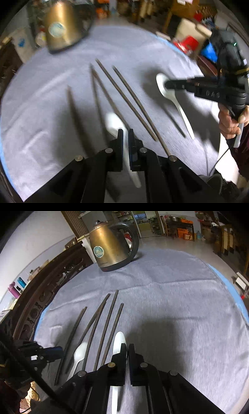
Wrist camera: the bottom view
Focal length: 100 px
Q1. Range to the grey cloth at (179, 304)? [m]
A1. 0.182 metres

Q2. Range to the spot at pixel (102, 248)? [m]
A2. 0.274 metres

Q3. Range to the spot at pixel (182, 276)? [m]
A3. 0.221 metres

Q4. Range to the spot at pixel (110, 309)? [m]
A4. 0.235 metres

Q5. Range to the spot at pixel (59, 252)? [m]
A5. 1.149 metres

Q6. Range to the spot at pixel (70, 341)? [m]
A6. 0.225 metres

